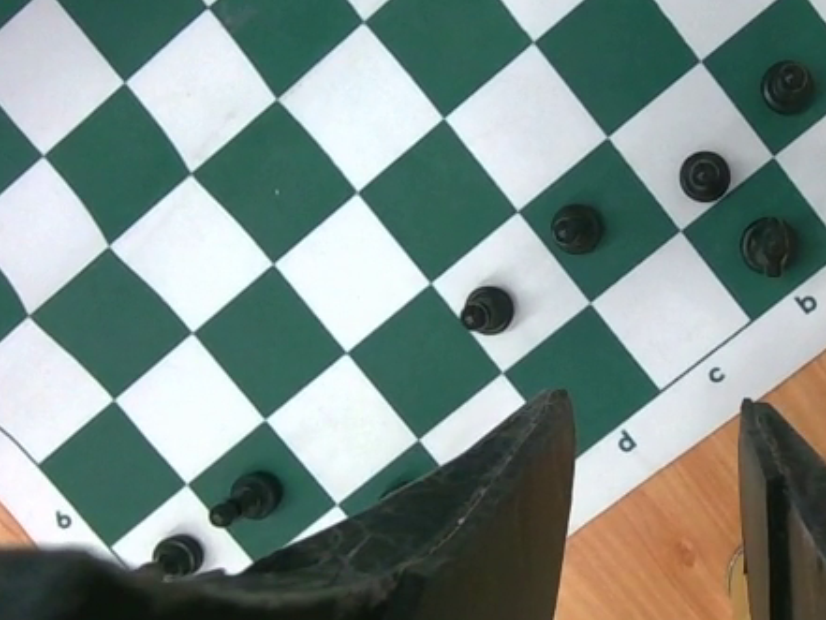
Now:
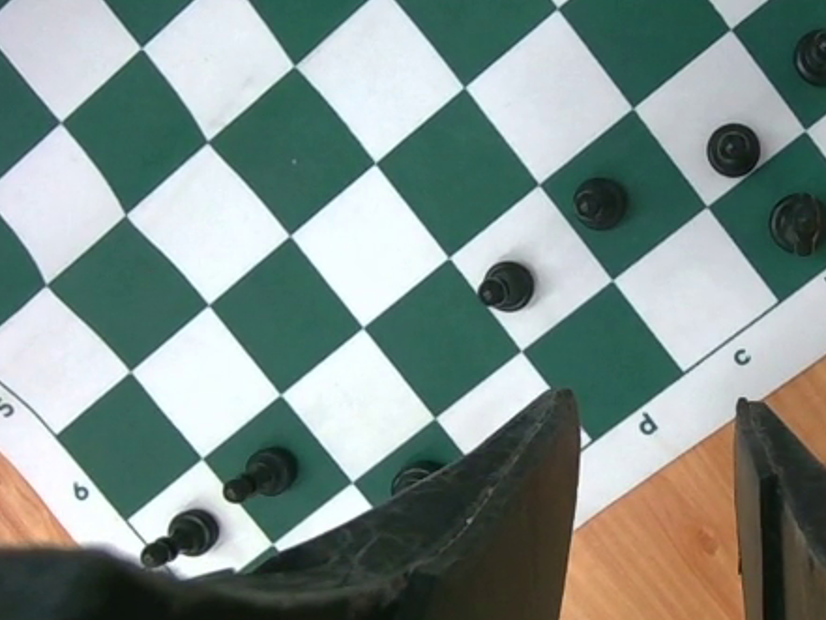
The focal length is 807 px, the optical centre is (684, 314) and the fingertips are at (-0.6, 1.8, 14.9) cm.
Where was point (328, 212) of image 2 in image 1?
[310, 241]
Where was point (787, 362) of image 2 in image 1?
[760, 379]
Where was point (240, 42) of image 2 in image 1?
[223, 76]
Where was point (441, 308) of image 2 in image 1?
[423, 332]
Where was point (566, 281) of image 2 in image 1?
[545, 305]
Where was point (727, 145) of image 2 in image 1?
[699, 172]
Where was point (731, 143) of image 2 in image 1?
[702, 170]
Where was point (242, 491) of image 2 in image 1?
[228, 515]
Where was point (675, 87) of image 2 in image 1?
[647, 116]
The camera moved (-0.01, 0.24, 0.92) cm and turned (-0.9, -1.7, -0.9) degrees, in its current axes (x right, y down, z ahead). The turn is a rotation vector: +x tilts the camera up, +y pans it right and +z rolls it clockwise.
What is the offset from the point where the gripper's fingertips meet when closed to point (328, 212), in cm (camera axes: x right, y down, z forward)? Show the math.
Match in image 1: (310, 241)
Lens distortion: small, but there's too little parallax to triangulate reliably
Depth ≈ 25.3 cm
Right of the camera = (x − centre x) × depth / focal length = (328 − 684) × 25.3 / 807 = -11.2 cm
Down from the camera = (y − centre y) × depth / focal length = (212 − 314) × 25.3 / 807 = -3.2 cm
From the fingertips = (right, down, depth) − fingertips = (-11.2, -3.2, 25.3) − (-0.6, 1.8, 14.9) = (-10.6, -5.0, 10.4) cm
Between the fingers? no
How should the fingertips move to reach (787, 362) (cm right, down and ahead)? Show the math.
Match in image 1: (760, 379)
Lens distortion: small
With the camera's turn undone = (760, 379) rotated by (0.9, 1.7, 0.9) degrees = (783, 368)
Parallax in y = 368 − 362 = 6 px, too small to triangulate
Depth ≈ 25.1 cm
Right of the camera = (x − centre x) × depth / focal length = (787 − 684) × 25.1 / 807 = 3.2 cm
Down from the camera = (y − centre y) × depth / focal length = (362 − 314) × 25.1 / 807 = 1.5 cm
From the fingertips = (right, down, depth) − fingertips = (3.2, 1.5, 25.1) − (-0.6, 1.8, 14.9) = (3.8, -0.3, 10.2) cm
Between the fingers? no
